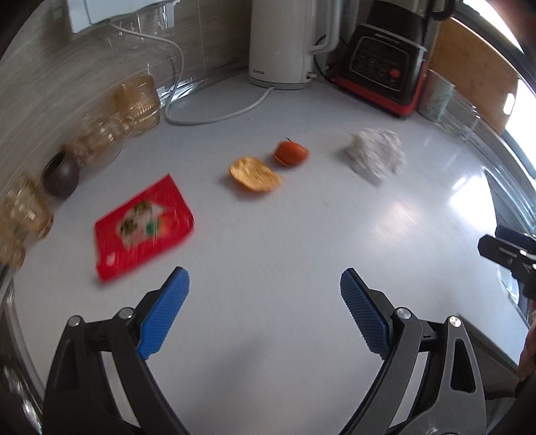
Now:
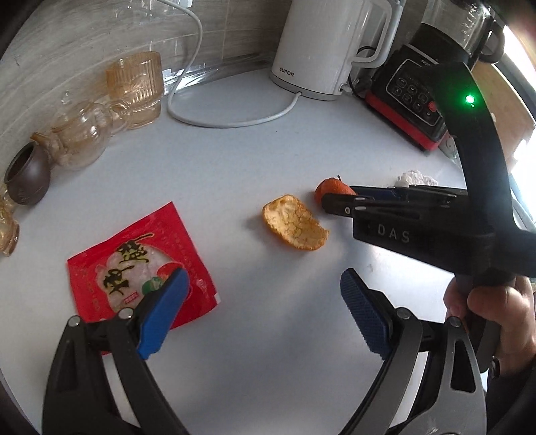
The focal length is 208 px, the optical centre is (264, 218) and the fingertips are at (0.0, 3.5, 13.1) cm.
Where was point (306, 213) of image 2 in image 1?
[264, 167]
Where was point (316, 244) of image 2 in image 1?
[270, 187]
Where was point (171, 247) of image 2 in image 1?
[167, 201]
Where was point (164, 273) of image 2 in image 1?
[162, 219]
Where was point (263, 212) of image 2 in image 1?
[229, 170]
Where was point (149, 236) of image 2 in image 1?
[153, 196]
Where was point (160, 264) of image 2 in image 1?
[160, 213]
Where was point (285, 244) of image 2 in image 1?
[247, 189]
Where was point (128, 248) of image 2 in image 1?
[138, 206]
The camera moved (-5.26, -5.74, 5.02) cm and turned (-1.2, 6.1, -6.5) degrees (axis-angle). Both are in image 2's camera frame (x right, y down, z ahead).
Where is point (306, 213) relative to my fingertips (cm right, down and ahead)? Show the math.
Match in image 1: (264, 167)
Lens distortion: small
Without the rotation = (264, 167) rotated by (1.2, -6.1, 6.5) degrees = (248, 161)
Shift in x = 248 - 306 = -58 px
Pixels from centre = 248 - 264 = -16 px
Depth = (focal length * move right - pixels from centre * move ahead) / shift = (208 * (-5.26) - (-16) * 5.02) / (-58) = (-1094.08 - (-80.32)) / (-58) = -1013.76 / (-58) = 17.5 cm
Right of the camera = (x - centre x) * depth / focal length = (306 - 264) * 17.5 / 208 = 3.5 cm
Down from the camera = (y - centre y) * depth / focal length = (213 - 218) * 17.5 / 208 = -0.4 cm
Offset = (right, down, depth) - fingertips = (3.5, -0.4, 17.5) - (0.0, 3.5, 13.1) = (3.5, -3.9, 4.4) cm
Between the fingers? no
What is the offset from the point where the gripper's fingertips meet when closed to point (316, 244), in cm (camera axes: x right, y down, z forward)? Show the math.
Match in image 1: (270, 187)
Lens distortion: small
Without the rotation = (270, 187) rotated by (1.2, -6.1, 6.5) degrees = (252, 182)
Shift in x = 252 - 316 = -64 px
Pixels from centre = 252 - 264 = -12 px
Depth = (focal length * move right - pixels from centre * move ahead) / shift = (208 * (-5.26) - (-12) * 5.02) / (-64) = (-1094.08 - (-60.24)) / (-64) = -1033.84 / (-64) = 16.2 cm
Right of the camera = (x - centre x) * depth / focal length = (316 - 264) * 16.2 / 208 = 4.0 cm
Down from the camera = (y - centre y) * depth / focal length = (244 - 218) * 16.2 / 208 = 2.0 cm
Offset = (right, down, depth) - fingertips = (4.0, 2.0, 16.2) - (0.0, 3.5, 13.1) = (4.0, -1.5, 3.1) cm
Between the fingers? no
